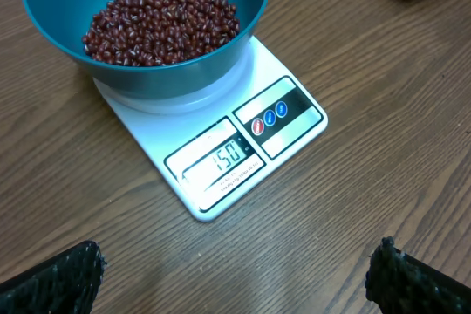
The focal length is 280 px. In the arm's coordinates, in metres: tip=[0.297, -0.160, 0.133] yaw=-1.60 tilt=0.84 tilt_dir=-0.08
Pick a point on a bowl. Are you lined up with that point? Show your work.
Bowl: at (161, 78)
Going straight down, the gripper lands at: (229, 266)
Offset right in the picture ~ -0.047 m
Offset up in the picture ~ 0.108 m
Picture right, in the arm's axes = (cos(yaw), sin(yaw)) = (cos(-1.60), sin(-1.60)) = (-0.029, -1.000)
Picture up, in the arm's axes = (-sin(yaw), cos(yaw)) = (1.000, -0.029)
Move = offset right * picture right + offset up * picture up = -0.047 * (-0.029, -1.000) + 0.108 * (1.000, -0.029) = (0.109, 0.044) m
New position = tip + move = (0.297, -0.160) + (0.109, 0.044) = (0.406, -0.116) m
Length of the move = sqrt(0.109**2 + 0.044**2) = 0.118 m
Lined up (within 0.02 m)? 0.118 >= 0.02, so no
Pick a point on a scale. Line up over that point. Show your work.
Scale: at (296, 118)
Going straight down, the gripper lands at: (229, 266)
Offset right in the picture ~ 0.057 m
Offset up in the picture ~ 0.127 m
Picture right, in the arm's axes = (cos(yaw), sin(yaw)) = (cos(-1.60), sin(-1.60)) = (-0.029, -1.000)
Picture up, in the arm's axes = (-sin(yaw), cos(yaw)) = (1.000, -0.029)
Move = offset right * picture right + offset up * picture up = 0.057 * (-0.029, -1.000) + 0.127 * (1.000, -0.029) = (0.125, -0.061) m
New position = tip + move = (0.297, -0.160) + (0.125, -0.061) = (0.422, -0.221) m
Length of the move = sqrt(0.125**2 + (-0.061)**2) = 0.139 m
Lined up before the move (within 0.02 m)? 0.139 >= 0.02, so no
